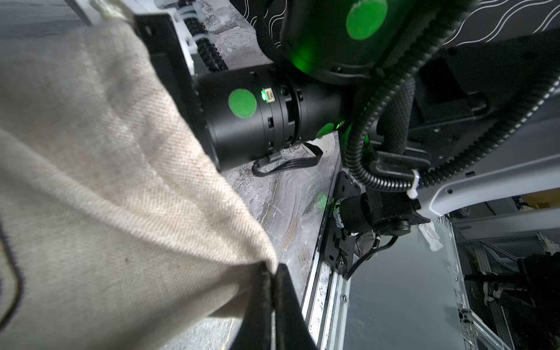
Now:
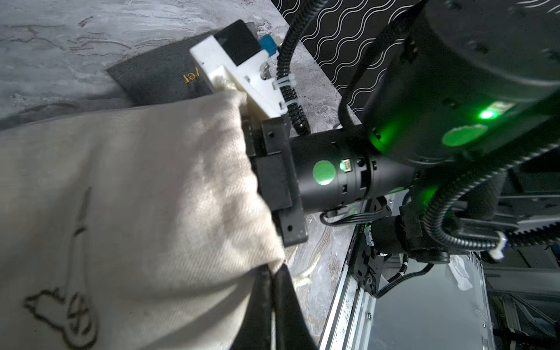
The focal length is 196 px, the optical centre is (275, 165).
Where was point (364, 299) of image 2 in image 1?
[338, 282]
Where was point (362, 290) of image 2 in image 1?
[336, 273]
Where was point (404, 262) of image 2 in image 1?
[377, 237]
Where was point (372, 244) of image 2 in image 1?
[342, 226]
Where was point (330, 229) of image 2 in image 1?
[296, 219]
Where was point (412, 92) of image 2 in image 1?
moved
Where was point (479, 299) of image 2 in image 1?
[450, 256]
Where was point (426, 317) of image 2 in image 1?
[402, 284]
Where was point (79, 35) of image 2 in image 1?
out of view
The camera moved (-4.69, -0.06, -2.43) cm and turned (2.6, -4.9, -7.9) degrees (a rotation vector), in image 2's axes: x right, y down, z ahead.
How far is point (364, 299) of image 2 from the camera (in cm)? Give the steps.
In image 1: (338, 282)
Lens distortion: small, but non-square pixels can throw off triangulation
Depth ≈ 34.0 cm
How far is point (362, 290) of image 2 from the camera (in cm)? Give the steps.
In image 1: (336, 273)
Lens distortion: small, but non-square pixels can throw off triangulation
Depth ≈ 34.8 cm
